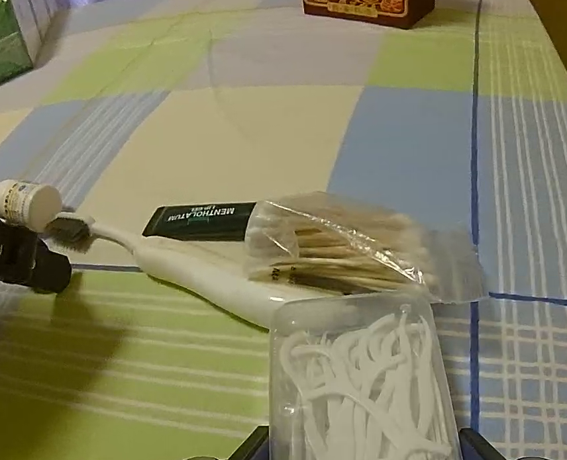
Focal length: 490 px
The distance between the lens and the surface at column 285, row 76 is 35.1 centimeters.
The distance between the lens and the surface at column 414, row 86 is 32.4 centimeters.
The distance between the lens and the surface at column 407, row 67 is 34.4 centimeters.
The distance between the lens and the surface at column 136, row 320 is 21.3 centimeters.
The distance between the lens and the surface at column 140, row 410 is 18.1 centimeters.
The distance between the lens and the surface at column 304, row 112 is 31.2 centimeters.
